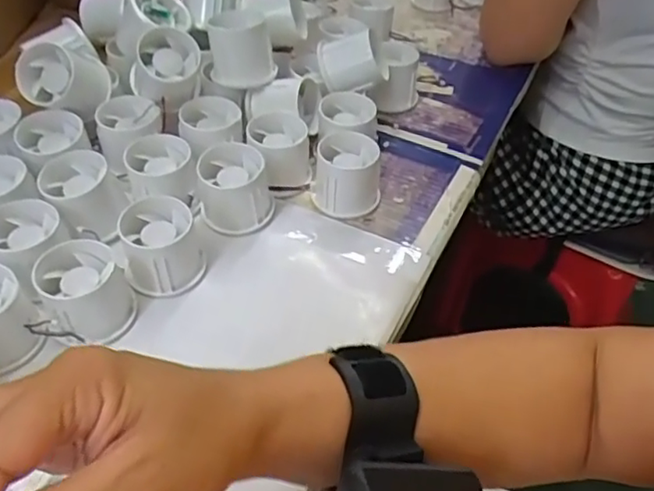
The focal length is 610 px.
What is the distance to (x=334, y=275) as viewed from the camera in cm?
47.8

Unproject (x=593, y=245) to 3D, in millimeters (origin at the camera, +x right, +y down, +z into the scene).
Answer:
(375, 0, 848)

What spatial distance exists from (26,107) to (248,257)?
0.219 meters

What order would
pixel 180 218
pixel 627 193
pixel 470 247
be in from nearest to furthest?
pixel 180 218
pixel 627 193
pixel 470 247

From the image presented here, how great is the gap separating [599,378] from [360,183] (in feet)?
0.799

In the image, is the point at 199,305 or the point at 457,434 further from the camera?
the point at 199,305

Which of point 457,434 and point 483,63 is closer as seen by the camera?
point 457,434

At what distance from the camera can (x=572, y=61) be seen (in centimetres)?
72.2

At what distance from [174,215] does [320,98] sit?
18.5 cm

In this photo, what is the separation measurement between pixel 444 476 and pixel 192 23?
469 millimetres

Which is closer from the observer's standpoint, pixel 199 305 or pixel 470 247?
pixel 199 305

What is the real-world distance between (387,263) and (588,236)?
0.480 meters

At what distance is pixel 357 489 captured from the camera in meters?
0.232

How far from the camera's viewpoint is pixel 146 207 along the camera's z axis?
1.469ft

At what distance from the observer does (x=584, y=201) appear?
31.12 inches

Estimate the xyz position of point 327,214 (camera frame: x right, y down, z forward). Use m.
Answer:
(0.001, -0.026, 0.509)

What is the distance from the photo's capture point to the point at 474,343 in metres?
0.317

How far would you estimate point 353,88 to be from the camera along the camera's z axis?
55.1cm

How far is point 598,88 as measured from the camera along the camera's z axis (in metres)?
0.717

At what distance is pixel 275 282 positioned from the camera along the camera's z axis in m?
0.472

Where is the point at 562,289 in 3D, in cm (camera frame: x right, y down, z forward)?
(38.0, 7.0, 97.4)

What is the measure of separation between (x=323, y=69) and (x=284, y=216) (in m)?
0.144

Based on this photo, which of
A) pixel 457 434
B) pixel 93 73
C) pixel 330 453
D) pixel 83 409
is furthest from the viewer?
pixel 93 73
